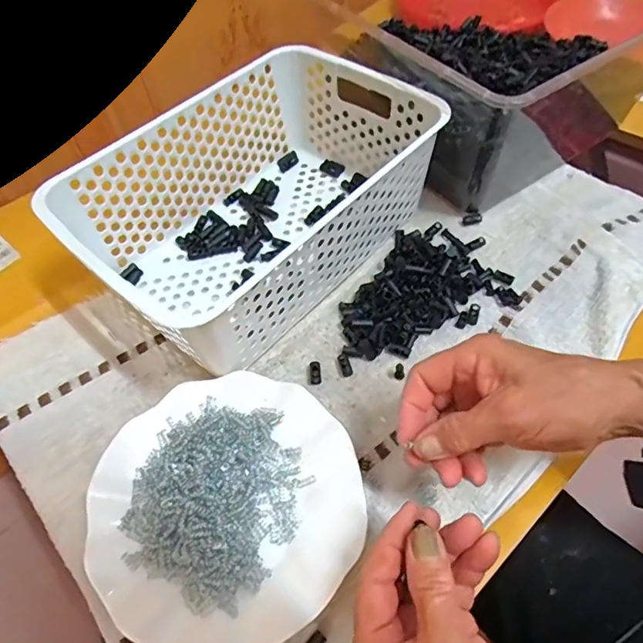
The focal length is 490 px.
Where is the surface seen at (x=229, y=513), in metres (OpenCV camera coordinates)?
(-0.064, 0.133, 0.338)

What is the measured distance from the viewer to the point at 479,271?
457 millimetres

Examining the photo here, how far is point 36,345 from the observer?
44.0 centimetres

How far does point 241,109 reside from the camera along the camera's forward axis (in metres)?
0.490

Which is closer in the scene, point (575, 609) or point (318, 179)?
point (575, 609)

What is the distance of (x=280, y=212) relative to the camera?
1.694ft

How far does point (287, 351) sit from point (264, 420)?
2.74 inches

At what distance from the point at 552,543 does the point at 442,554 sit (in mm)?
160

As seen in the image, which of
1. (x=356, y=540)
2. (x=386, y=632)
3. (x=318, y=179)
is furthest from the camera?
(x=318, y=179)

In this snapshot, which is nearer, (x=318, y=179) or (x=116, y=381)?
(x=116, y=381)

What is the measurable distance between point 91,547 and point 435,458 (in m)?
0.230

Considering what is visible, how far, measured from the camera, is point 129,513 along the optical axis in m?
0.340

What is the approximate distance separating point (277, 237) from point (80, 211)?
17.7 cm

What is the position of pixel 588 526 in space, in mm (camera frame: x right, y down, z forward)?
(218, 168, 400)

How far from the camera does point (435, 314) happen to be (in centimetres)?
43.1

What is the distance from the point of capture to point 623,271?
460 millimetres

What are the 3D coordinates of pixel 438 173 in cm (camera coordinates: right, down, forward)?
(12.6, -16.0, 52.7)

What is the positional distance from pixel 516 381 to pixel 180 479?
0.235 m

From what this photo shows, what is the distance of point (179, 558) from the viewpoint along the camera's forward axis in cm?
32.5

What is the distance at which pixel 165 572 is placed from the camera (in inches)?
12.62

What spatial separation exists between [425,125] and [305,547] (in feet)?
1.192

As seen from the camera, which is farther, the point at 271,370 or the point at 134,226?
the point at 134,226

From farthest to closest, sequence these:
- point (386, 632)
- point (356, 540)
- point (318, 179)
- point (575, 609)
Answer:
point (318, 179) → point (575, 609) → point (356, 540) → point (386, 632)
